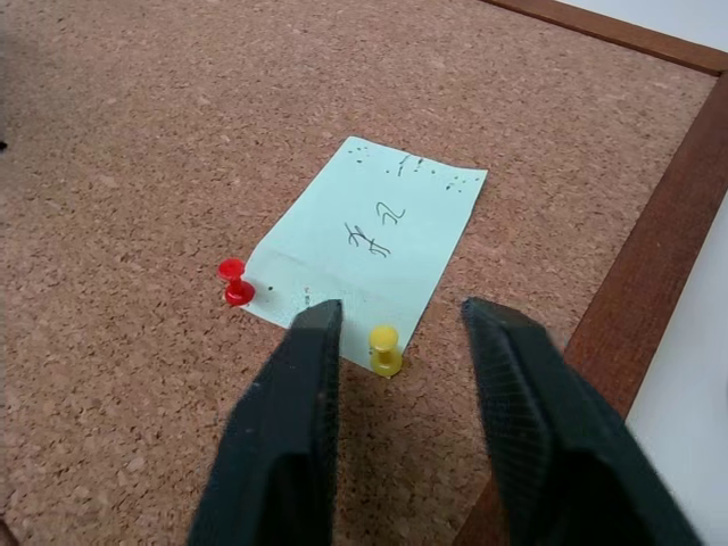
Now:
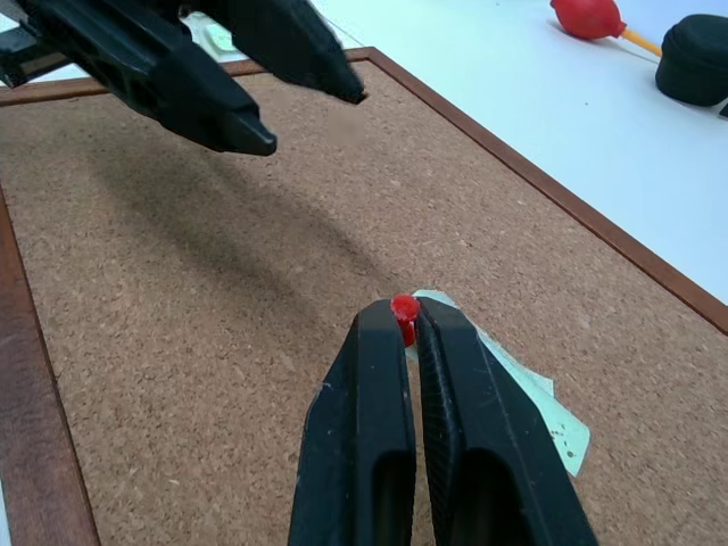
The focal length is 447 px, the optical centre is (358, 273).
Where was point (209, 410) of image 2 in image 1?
[24, 245]
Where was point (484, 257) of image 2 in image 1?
[321, 37]
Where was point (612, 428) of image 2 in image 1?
[476, 140]
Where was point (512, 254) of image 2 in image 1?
[352, 27]
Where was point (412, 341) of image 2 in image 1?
on the gripper
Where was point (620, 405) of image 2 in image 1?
[483, 120]
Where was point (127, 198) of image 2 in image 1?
out of view
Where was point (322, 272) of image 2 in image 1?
[138, 96]
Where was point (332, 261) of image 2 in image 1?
[149, 84]
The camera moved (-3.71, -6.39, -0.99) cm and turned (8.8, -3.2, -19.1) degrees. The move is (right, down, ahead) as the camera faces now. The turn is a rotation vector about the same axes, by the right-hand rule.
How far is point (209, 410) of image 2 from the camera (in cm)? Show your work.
Match in image 1: (24, 245)
Lens distortion: small
Without the rotation = (24, 245) rotated by (-8.8, 3.2, 19.1) degrees = (81, 214)
Shift in y = 214 - 410 = -196 px
Pixels from centre = 214 - 273 = -59 px
Depth = (focal length * move down - pixels from centre * move ahead) / shift = (447 * (-6.39) - (-59) * (-0.99)) / (-196) = (-2856.33 - 58.41) / (-196) = -2914.74 / (-196) = 14.9 cm
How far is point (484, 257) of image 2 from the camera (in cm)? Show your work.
Match in image 1: (321, 37)
Lens distortion: small
Without the rotation = (321, 37) rotated by (-8.8, 3.2, 19.1) degrees = (410, 122)
Shift in y = 122 - 257 = -135 px
Pixels from centre = 122 - 273 = -151 px
Depth = (focal length * move down - pixels from centre * move ahead) / shift = (447 * (-6.39) - (-151) * (-0.99)) / (-135) = (-2856.33 - 149.49) / (-135) = -3005.82 / (-135) = 22.3 cm
